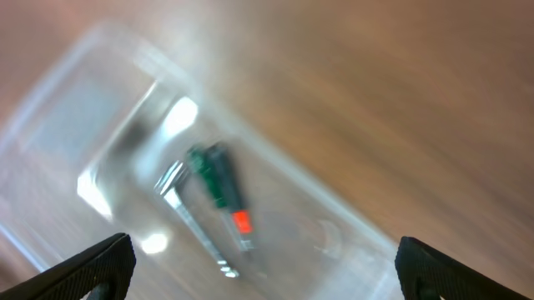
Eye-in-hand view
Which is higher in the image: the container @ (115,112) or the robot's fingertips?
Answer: the container @ (115,112)
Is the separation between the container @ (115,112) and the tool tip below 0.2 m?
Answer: no
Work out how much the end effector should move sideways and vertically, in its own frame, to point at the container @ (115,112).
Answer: 0.182 m to the left and 0.024 m down
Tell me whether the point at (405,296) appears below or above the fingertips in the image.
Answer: below
